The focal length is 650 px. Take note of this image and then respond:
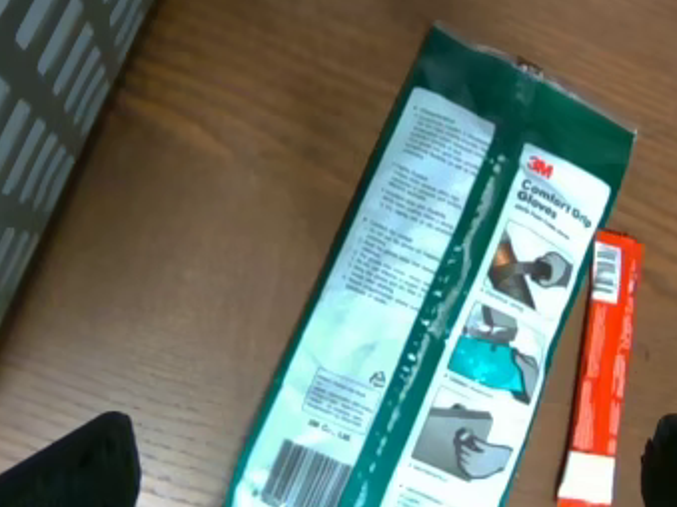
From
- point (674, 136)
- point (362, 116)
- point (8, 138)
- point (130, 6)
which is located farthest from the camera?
point (674, 136)

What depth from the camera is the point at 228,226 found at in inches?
13.40

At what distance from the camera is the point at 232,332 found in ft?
1.104

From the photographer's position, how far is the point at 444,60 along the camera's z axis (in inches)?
14.17

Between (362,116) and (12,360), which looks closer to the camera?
(12,360)

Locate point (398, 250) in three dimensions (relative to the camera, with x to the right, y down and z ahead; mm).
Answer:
(32, -2, 339)

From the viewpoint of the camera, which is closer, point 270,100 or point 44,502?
point 44,502

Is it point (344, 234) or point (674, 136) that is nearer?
point (344, 234)

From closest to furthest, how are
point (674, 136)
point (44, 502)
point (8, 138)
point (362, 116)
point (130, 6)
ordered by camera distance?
point (44, 502)
point (8, 138)
point (130, 6)
point (362, 116)
point (674, 136)

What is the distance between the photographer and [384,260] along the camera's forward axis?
33.8 cm

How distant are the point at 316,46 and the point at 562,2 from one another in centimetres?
15.4

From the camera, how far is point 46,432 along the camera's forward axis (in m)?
0.322

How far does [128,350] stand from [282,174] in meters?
0.117

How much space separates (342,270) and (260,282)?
0.043m

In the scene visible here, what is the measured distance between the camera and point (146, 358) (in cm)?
33.1

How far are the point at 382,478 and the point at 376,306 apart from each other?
8.5cm

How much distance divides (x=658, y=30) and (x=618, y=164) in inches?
3.69

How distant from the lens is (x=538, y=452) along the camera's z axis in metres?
0.352

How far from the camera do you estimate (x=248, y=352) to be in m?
0.337

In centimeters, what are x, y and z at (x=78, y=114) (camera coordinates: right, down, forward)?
(-10.1, -5.5, 25.9)

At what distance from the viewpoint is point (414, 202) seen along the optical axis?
13.47 inches

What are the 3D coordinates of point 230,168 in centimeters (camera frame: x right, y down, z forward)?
(-5.6, -4.5, 34.3)

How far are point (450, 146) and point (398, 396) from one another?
0.135m
